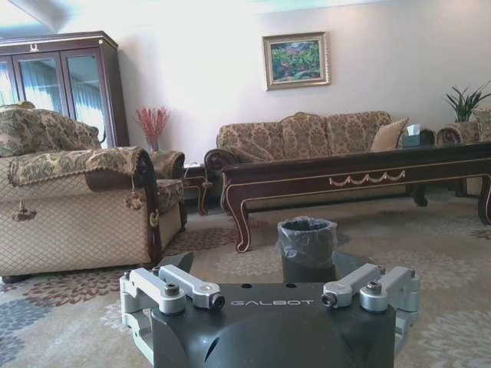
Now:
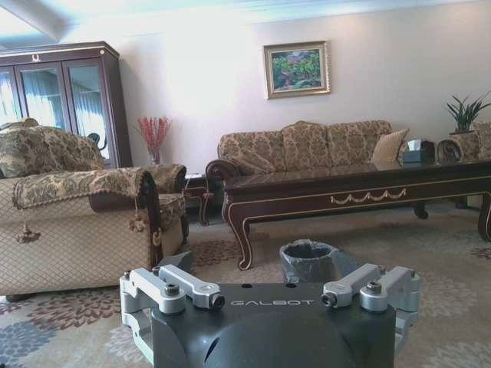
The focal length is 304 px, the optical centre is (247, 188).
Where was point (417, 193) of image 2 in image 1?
[417, 175]
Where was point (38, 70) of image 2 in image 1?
[37, 60]
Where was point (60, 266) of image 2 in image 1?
[57, 246]
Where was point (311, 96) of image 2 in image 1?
[311, 87]
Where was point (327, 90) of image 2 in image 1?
[326, 81]
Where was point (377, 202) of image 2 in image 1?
[376, 183]
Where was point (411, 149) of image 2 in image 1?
[410, 133]
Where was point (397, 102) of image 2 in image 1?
[397, 93]
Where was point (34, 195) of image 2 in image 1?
[30, 173]
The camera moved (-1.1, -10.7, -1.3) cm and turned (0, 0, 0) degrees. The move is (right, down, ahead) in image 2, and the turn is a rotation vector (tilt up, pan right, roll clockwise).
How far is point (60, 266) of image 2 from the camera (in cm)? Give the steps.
Match in image 1: (57, 246)
Lens distortion: small
With the camera's turn undone = (57, 246) rotated by (0, 0, 0) degrees = (57, 246)
Parallax in y = 246 - 266 = -20 px
Pixels from centre = 246 - 188 = 58 px
Depth = (focal length · move down - pixels from centre · move ahead) / parallax = (304 · (-10.7) - 58 · (-1.3)) / (-20) = (-3252.8 - (-75.4)) / (-20) = -3177.4 / (-20) = 158.9 cm
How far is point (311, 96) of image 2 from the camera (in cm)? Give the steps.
Match in image 1: (311, 87)
Lens distortion: small
With the camera's turn undone = (311, 87) rotated by (0, 0, 0) degrees = (311, 87)
Parallax in y = 87 - 96 = -9 px, too small to triangulate
Depth ≈ 377.5 cm
